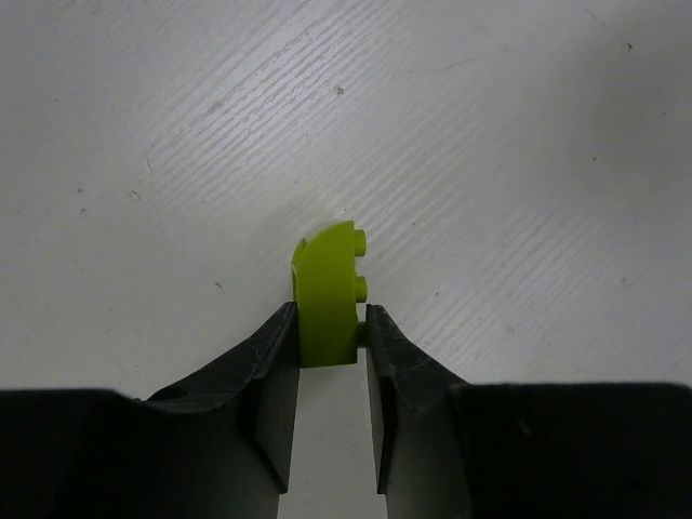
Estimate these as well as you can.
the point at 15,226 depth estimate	0.147 m.
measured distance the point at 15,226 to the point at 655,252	0.255 m.
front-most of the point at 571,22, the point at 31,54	The point at 31,54.
